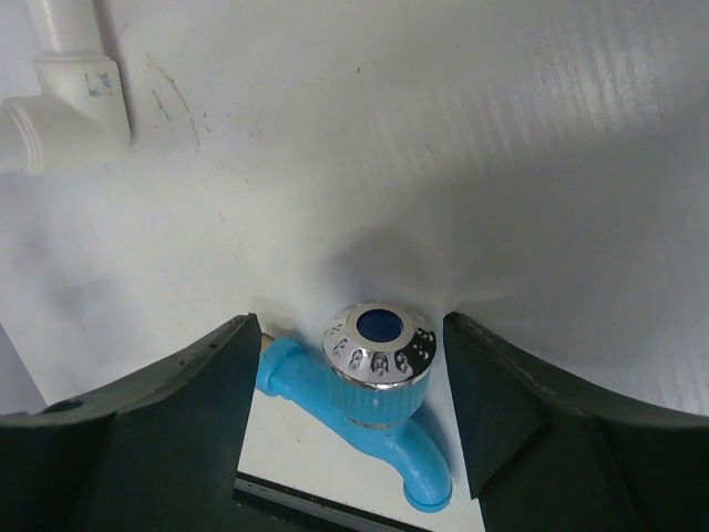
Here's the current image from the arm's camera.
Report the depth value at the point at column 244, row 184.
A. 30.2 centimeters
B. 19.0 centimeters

B.

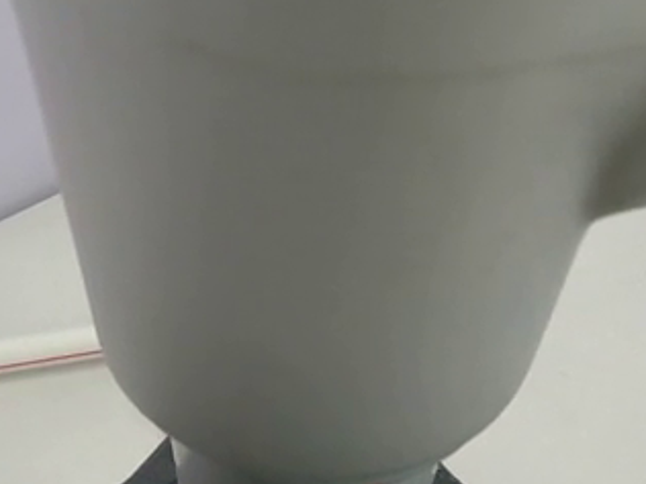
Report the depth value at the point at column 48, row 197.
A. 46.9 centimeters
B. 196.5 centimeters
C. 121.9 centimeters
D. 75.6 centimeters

D.

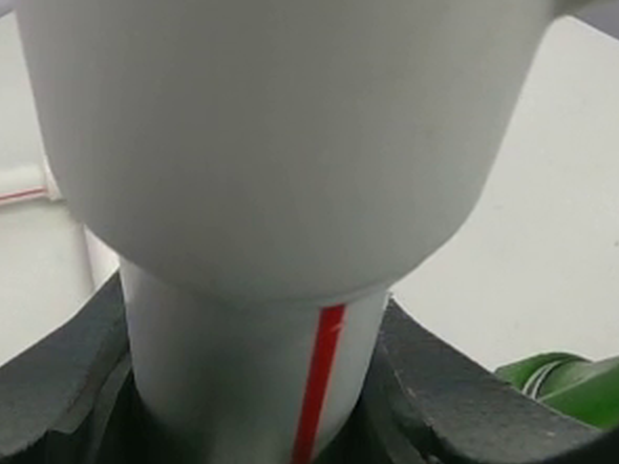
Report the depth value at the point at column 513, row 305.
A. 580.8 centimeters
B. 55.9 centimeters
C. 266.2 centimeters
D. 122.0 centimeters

B.

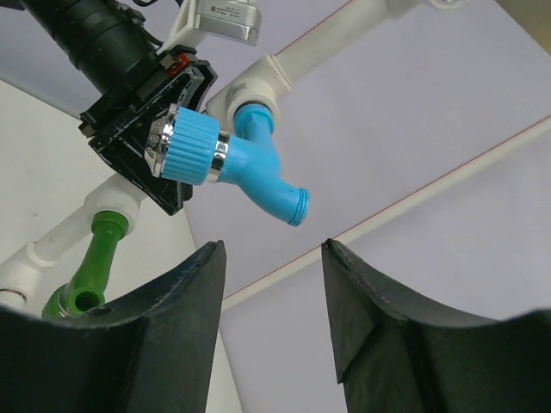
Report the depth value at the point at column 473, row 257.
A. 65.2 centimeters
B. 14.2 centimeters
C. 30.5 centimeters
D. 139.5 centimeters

A.

